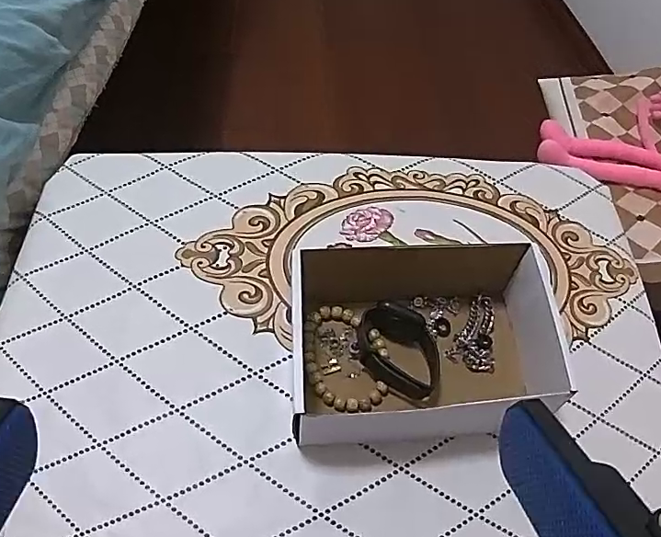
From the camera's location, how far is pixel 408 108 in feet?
4.20

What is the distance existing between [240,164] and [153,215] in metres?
0.10

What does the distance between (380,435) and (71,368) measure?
23.5 centimetres

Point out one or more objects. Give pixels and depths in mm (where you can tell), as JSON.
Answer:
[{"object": "wooden bead bracelet", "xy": [322, 348]}, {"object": "patterned table", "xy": [188, 496], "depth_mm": 351}, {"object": "white cardboard box", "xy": [541, 306], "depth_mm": 384}, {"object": "black band", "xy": [402, 353]}]

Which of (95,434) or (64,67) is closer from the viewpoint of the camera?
(95,434)

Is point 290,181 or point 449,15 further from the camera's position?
point 449,15

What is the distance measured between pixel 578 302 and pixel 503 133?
2.908ft

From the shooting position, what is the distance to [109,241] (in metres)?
0.47

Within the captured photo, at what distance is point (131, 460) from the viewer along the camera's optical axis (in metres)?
0.36

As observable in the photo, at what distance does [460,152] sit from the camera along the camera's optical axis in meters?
1.21

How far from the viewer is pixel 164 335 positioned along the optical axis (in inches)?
16.47

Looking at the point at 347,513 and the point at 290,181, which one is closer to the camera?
the point at 347,513

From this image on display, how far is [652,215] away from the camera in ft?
2.68

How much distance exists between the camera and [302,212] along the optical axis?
19.46 inches

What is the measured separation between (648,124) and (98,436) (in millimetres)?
1009

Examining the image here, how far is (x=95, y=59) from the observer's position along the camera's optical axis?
2.116 ft

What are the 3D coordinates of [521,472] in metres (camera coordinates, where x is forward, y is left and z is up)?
(0.110, -0.041, -0.043)

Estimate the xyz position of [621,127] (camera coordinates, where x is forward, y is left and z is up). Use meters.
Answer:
(0.920, -0.542, 0.248)
